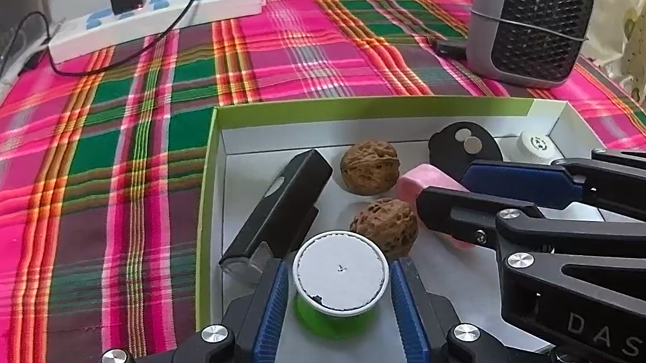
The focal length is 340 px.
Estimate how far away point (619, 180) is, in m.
0.10
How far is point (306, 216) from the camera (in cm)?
15.0
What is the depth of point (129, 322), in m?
0.12
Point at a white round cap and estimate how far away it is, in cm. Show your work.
Pixel: (340, 272)
Endpoints: (303, 244), (377, 301)
Apparent span = √((377 - 303)² + (301 - 244)²) = 93 px
Physical span ≈ 3.3 cm
Depth = focal length × physical span / apparent span = 340 × 3.3 / 93 = 12.1 cm
